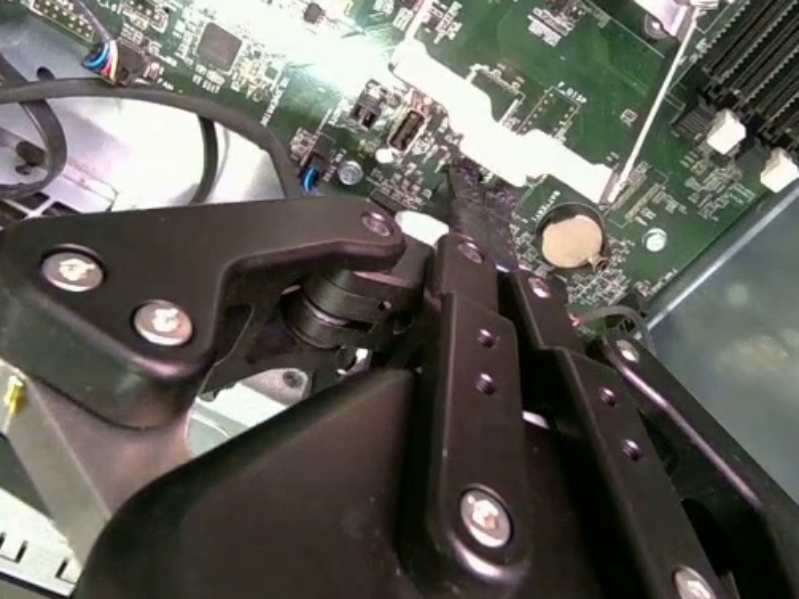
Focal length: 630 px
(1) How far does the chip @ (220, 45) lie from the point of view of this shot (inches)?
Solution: 7.2in
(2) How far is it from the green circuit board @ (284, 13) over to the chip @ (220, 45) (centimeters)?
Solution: 2.2cm
